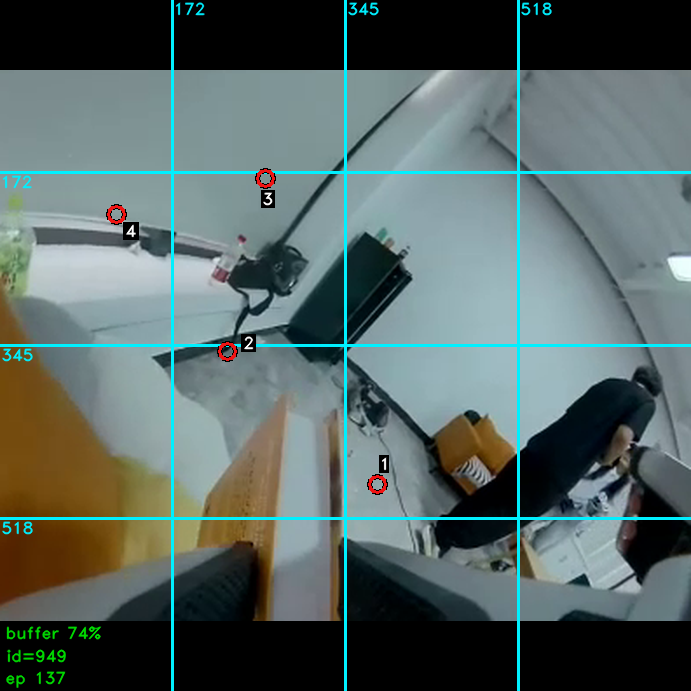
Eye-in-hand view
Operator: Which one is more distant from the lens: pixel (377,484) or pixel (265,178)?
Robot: pixel (377,484)
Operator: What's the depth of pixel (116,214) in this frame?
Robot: around 0.57 m
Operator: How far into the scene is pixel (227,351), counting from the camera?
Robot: around 1.40 m
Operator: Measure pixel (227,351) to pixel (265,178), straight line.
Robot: around 0.89 m
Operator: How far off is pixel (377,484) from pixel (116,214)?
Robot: around 1.76 m
